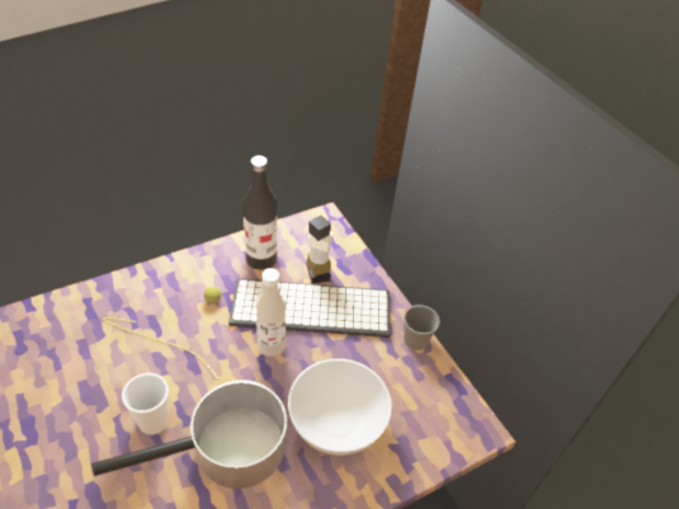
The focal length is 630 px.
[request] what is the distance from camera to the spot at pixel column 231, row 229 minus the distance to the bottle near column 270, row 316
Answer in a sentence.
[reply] The depth gap between the bottle near column 270, row 316 and the farther spot at pixel column 231, row 229 is 5.4 feet.
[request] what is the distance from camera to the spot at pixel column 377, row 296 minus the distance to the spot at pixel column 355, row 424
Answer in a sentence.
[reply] The depth gap between the spot at pixel column 355, row 424 and the farther spot at pixel column 377, row 296 is 0.7 feet.
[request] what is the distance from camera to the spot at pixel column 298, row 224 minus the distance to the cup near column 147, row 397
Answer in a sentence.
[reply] The depth gap between the cup near column 147, row 397 and the farther spot at pixel column 298, row 224 is 1.3 feet.
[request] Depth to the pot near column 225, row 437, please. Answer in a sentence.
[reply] The pot near column 225, row 437 has a depth from the camera of 4.0 feet.
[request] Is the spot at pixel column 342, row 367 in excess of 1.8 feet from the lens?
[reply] yes
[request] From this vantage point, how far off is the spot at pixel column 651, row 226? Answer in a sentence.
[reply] The spot at pixel column 651, row 226 has a depth from the camera of 3.5 feet.
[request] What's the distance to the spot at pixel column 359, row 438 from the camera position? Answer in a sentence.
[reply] Measured from the camera, the spot at pixel column 359, row 438 is 4.0 feet away.
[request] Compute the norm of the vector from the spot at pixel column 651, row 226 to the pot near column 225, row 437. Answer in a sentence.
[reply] The pot near column 225, row 437 lies at a distance from the spot at pixel column 651, row 226 of about 2.8 feet.
